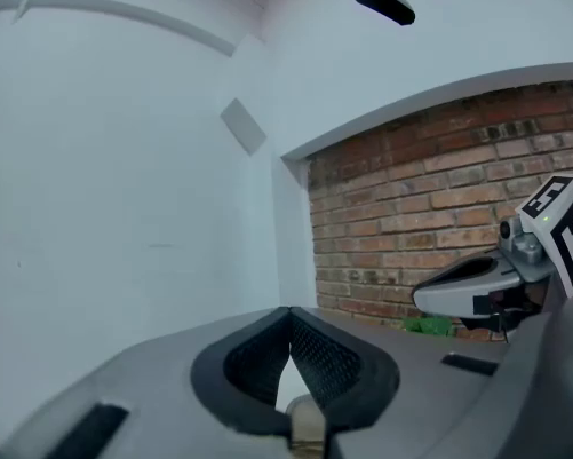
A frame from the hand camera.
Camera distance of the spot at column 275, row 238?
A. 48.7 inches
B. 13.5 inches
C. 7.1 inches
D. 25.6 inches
D. 25.6 inches
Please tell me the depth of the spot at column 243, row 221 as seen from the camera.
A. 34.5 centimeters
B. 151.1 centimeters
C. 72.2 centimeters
C. 72.2 centimeters
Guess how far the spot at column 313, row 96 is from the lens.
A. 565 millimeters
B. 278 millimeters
A. 565 millimeters
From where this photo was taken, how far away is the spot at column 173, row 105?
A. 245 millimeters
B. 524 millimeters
B. 524 millimeters
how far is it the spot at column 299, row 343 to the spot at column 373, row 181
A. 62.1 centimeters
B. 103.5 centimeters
A. 62.1 centimeters
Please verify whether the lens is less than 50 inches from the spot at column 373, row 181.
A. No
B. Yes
B. Yes
